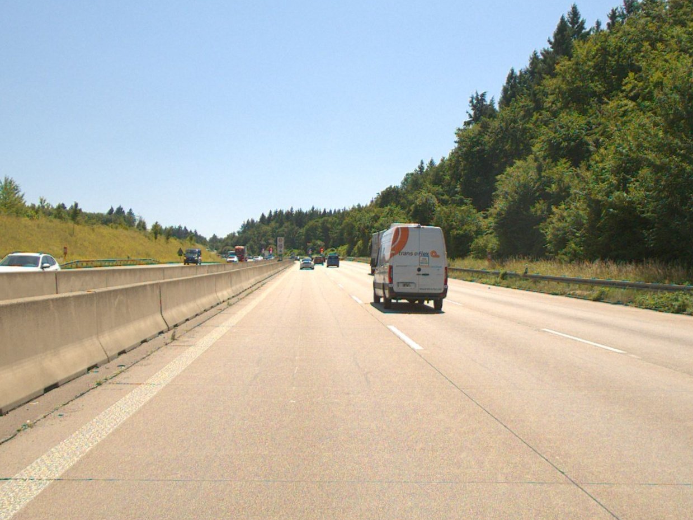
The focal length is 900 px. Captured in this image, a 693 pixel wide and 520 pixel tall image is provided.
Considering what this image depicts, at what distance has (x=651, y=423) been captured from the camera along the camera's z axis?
9263 mm

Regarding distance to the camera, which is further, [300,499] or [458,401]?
[458,401]

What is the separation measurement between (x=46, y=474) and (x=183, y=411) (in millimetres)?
2987

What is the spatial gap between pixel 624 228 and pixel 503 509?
48040mm

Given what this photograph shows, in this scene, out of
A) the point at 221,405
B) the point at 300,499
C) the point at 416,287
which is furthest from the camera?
the point at 416,287

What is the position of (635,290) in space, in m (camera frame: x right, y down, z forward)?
(11.82, 1.17, 36.89)

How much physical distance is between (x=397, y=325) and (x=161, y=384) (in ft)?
38.7

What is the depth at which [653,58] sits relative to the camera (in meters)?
61.5

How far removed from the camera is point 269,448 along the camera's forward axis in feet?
25.5

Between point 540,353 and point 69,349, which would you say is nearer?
point 69,349

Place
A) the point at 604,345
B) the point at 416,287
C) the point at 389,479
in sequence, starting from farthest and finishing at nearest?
the point at 416,287 > the point at 604,345 > the point at 389,479

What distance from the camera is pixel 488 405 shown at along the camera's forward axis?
1032 cm

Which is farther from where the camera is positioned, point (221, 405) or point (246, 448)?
point (221, 405)

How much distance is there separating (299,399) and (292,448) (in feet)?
8.99

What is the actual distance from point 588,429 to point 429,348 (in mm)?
8333

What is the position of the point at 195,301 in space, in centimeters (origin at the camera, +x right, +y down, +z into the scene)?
(-419, 109, 2509)

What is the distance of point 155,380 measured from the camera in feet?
39.4

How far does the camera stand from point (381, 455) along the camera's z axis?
24.5 ft

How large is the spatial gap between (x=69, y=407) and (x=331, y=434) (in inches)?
122

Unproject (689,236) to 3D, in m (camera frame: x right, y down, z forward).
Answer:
(15.75, -1.04, 41.43)

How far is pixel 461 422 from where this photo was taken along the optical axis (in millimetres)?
9142

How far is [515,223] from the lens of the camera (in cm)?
7595

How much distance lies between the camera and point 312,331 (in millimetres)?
20390
